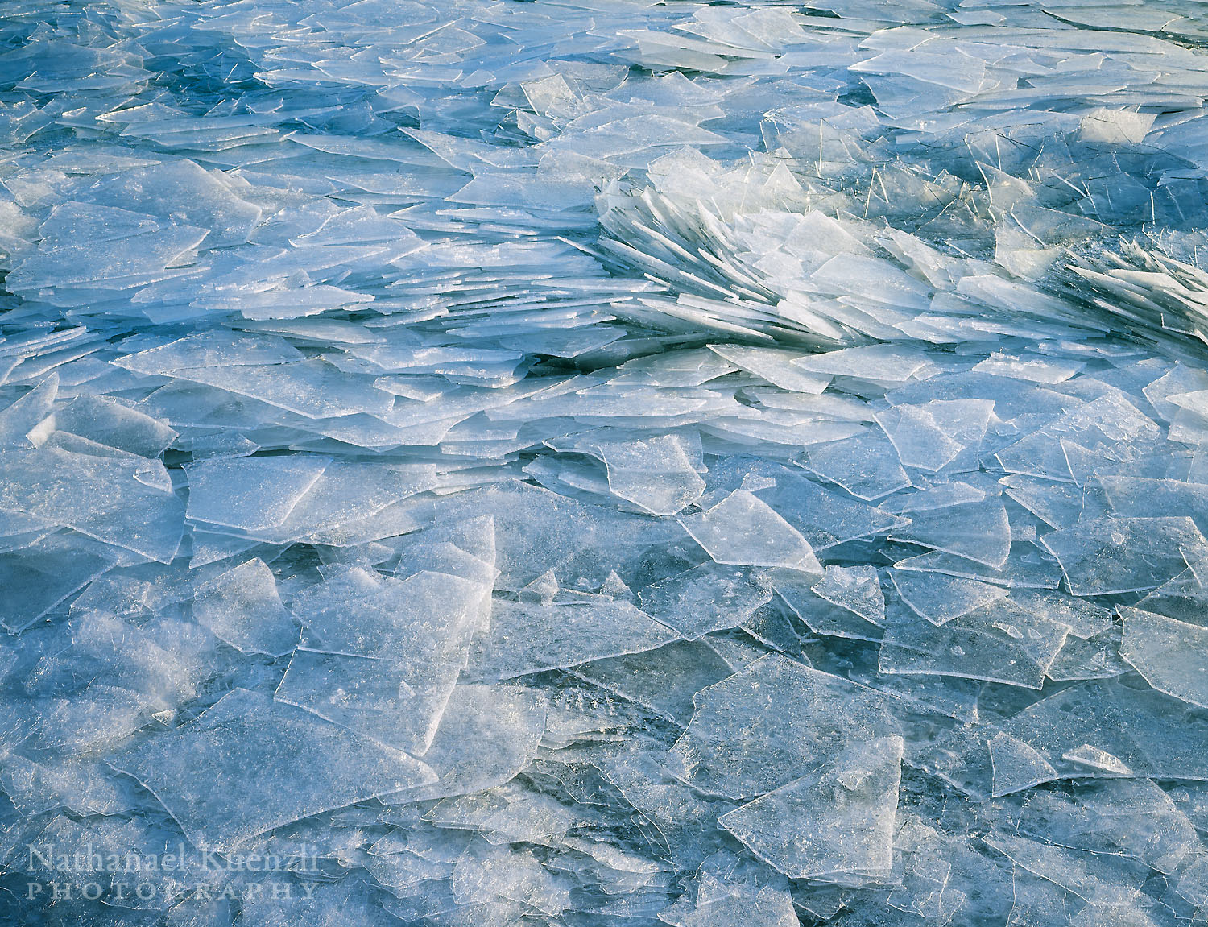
So how far away from us is pixel (249, 386) in this picture (feet)? Answer: 7.6
How far is the shattered ice fragment at (260, 769) from pixel (302, 391) (feet)? Answer: 2.5
Distance of pixel (191, 772) from the lens (feet)? Answer: 5.9
Need depth of the shattered ice fragment at (260, 769) from the camera. [feet] Answer: 5.9
Based on this photo, what's the distance between pixel (249, 386) and pixel (18, 678) (feet)? Answer: 2.2
From where this photo was taken, how far away is pixel (18, 678) (feet)? Answer: 6.3
